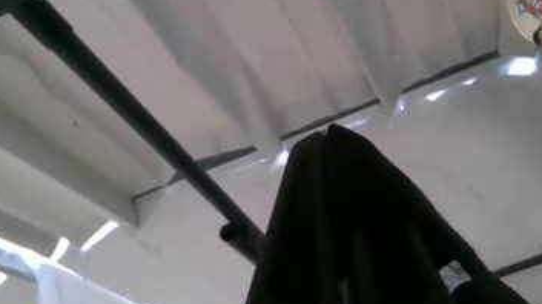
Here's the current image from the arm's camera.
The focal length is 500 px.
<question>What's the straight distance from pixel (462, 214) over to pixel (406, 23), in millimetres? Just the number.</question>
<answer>542</answer>
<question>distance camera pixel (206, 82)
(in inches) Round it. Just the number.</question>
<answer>53</answer>
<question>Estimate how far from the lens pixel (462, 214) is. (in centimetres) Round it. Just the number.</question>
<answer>127</answer>
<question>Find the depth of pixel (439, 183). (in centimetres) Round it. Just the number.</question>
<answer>133</answer>
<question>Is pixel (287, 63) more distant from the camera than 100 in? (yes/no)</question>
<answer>No.</answer>
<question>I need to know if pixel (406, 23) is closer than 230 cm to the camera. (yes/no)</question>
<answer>Yes.</answer>
